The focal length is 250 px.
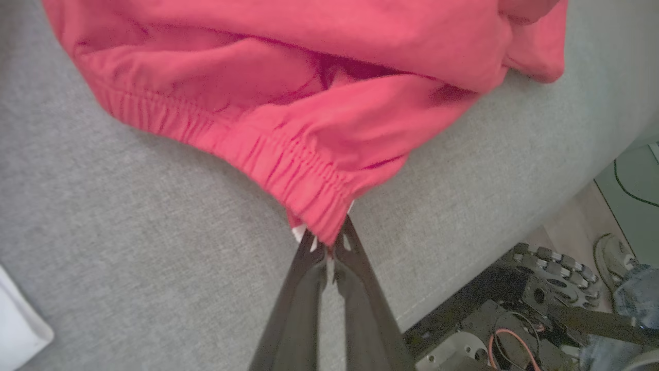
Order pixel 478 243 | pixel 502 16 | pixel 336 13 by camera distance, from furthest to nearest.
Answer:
pixel 478 243, pixel 502 16, pixel 336 13

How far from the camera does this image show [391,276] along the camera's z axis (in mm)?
143

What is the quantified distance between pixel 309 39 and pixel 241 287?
0.112 m

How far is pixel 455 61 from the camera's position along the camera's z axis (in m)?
0.109

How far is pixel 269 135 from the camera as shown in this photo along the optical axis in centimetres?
9.9

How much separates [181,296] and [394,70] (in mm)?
140

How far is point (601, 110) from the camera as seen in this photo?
0.226 metres

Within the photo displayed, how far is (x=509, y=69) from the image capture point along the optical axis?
0.603 feet

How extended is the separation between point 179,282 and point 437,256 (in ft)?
0.459

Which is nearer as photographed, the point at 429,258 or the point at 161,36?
the point at 161,36

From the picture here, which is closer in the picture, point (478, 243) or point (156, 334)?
point (156, 334)

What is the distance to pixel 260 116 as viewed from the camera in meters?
0.104

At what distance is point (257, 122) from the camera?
0.336 ft

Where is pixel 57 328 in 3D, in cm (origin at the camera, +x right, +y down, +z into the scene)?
(-10.9, 5.3, 9.4)

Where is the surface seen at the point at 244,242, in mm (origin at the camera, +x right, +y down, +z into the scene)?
(-40, 22, 119)

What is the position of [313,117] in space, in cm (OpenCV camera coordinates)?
(-0.6, -3.2, 10.1)

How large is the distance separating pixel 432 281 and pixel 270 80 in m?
0.142

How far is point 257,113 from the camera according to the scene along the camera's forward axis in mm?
106

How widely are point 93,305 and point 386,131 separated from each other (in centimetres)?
14.4

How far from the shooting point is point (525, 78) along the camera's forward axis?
0.189 meters

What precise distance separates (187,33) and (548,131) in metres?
0.253

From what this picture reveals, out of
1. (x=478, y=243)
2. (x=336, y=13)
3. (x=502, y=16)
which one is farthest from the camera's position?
(x=478, y=243)

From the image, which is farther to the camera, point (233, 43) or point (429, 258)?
point (429, 258)
